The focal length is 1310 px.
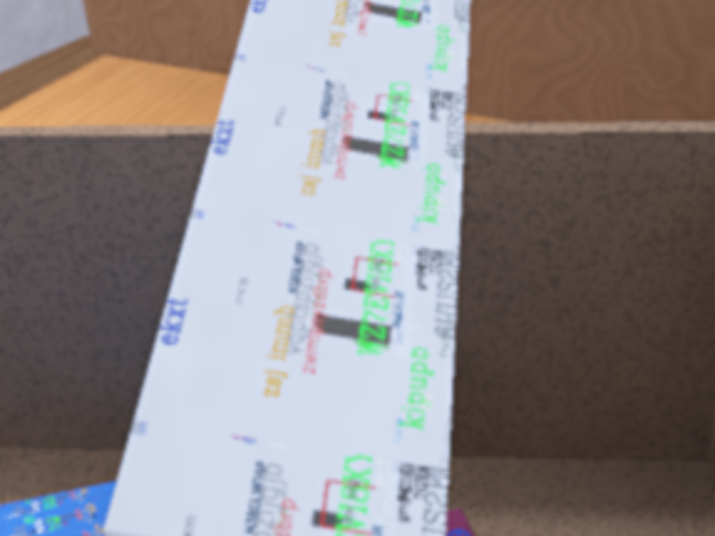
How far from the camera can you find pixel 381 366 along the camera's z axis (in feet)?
0.78

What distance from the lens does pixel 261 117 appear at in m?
0.29

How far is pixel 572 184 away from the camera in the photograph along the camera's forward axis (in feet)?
1.77

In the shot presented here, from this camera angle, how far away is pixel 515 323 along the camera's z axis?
0.58 meters

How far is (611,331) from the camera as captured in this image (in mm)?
572

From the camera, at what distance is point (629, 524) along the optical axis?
22.35 inches

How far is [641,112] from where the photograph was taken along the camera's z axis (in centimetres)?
90.4

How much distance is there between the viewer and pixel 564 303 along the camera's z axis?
1.865 ft
